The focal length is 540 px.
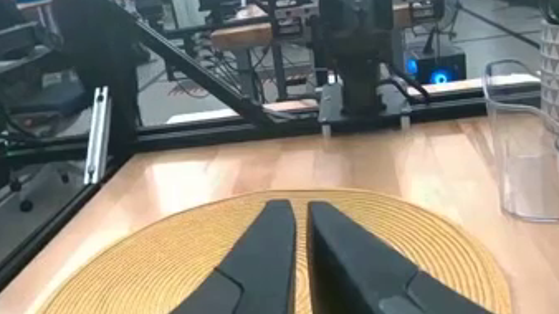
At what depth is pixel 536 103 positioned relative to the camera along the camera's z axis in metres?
0.725

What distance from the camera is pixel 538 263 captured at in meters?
0.412

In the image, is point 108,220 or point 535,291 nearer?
point 535,291

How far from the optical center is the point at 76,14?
737 mm

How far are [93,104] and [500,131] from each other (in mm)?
550

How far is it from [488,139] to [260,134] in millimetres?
306

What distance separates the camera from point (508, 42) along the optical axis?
14.671ft

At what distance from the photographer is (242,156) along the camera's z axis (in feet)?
2.382

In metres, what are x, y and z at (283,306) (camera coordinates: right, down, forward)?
(0.000, 0.018, 0.065)

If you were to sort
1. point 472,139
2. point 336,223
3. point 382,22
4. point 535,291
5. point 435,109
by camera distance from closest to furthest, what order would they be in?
point 336,223 < point 535,291 < point 382,22 < point 472,139 < point 435,109

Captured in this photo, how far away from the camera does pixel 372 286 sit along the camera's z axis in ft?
0.243

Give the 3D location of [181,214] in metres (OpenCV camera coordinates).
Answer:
(-0.108, 0.062, 0.579)

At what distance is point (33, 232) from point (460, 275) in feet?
1.461

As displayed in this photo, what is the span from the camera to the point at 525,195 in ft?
1.676

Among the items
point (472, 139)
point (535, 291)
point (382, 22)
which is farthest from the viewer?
point (472, 139)

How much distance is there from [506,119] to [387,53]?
175 millimetres

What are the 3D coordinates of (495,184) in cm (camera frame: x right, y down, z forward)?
(21.5, 2.7, 54.4)

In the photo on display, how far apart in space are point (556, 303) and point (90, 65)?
2.128 feet

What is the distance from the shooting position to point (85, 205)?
65.3 centimetres

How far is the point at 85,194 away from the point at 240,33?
1.325 meters

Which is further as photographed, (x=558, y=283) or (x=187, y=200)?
(x=187, y=200)

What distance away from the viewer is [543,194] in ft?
1.673
